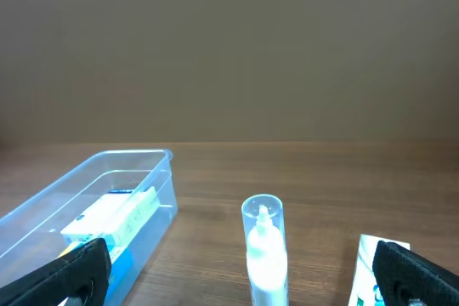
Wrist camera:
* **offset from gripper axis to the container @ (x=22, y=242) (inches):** 10.0 left, 5.8 down
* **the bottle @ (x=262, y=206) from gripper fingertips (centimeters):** 10.1
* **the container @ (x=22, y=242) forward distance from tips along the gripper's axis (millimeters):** 161
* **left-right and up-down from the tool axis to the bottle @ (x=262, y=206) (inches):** 0.3 right, 1.8 down
